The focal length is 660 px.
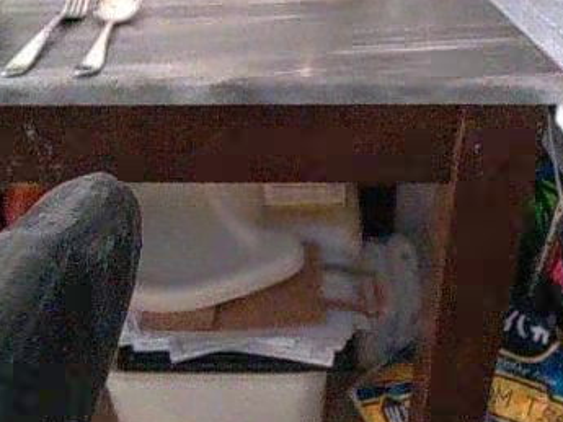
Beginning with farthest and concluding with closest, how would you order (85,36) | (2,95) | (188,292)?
(188,292), (85,36), (2,95)

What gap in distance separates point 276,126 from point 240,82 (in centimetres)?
4.6

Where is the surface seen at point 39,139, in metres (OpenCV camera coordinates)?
(-0.168, -0.050, 0.463)

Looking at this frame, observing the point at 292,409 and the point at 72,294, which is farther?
the point at 292,409

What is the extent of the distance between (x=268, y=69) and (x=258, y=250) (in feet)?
1.75

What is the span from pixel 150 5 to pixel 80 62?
0.16 m

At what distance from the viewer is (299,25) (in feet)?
1.77

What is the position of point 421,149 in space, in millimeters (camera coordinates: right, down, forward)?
(101, -45, 476)

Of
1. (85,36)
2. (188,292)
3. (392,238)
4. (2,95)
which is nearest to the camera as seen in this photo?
(2,95)

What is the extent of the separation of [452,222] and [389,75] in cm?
13.5

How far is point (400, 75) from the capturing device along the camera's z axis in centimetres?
43.8

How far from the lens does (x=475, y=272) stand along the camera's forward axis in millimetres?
532

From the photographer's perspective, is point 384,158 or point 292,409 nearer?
point 384,158

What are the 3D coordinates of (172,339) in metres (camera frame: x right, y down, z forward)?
(-0.144, 0.168, 0.886)

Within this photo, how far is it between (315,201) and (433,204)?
53.9 centimetres

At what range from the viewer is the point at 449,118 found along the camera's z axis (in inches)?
18.13

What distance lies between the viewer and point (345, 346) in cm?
91.5

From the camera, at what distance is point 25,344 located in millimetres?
67

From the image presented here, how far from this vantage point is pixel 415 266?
1056 mm

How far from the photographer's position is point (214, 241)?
98.5 cm

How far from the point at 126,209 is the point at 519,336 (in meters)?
0.90

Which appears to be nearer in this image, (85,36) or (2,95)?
(2,95)

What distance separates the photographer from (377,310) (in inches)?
37.14
